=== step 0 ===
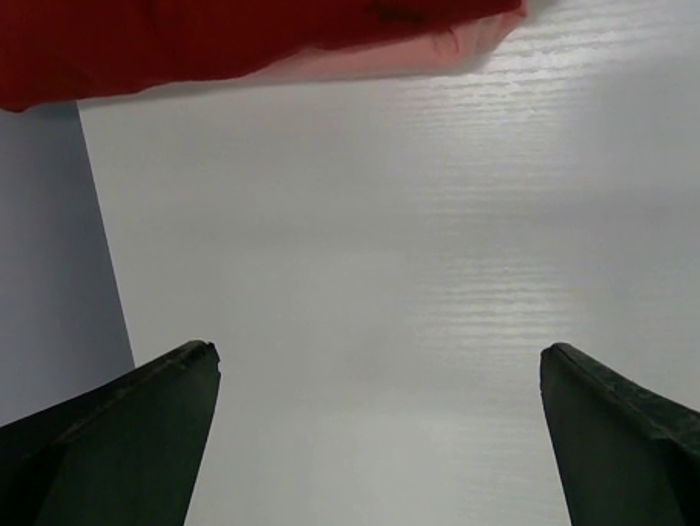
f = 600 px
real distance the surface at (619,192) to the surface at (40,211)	0.272 m.
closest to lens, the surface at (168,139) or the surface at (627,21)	The surface at (627,21).
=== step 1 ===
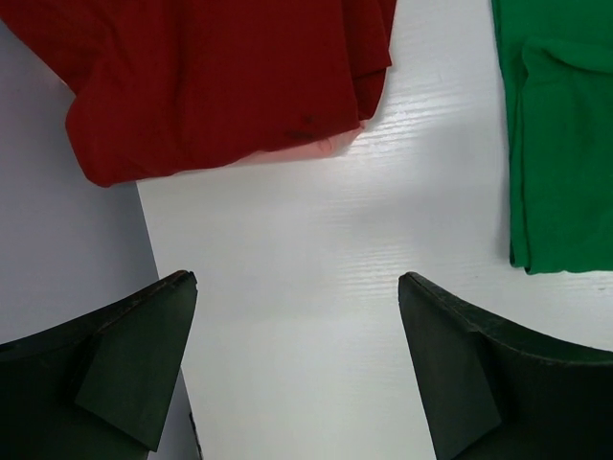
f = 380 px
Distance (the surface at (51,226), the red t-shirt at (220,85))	0.182 m.
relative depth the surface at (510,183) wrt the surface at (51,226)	-0.046 m.
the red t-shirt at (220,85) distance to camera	0.235 m.
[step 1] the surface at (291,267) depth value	0.317 m.
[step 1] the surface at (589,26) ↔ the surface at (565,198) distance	0.101 m.
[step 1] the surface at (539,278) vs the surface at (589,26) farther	The surface at (539,278).
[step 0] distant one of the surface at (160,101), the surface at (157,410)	The surface at (160,101).
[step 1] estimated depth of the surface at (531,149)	0.237 m.
